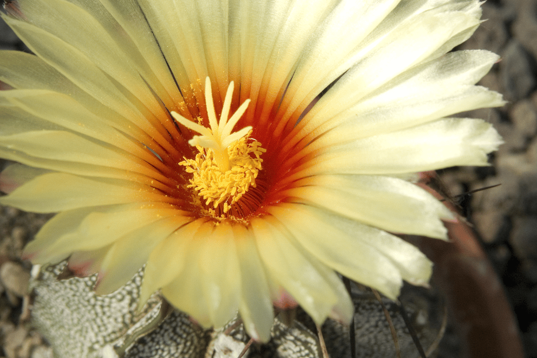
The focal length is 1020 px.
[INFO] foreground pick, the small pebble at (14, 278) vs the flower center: flower center
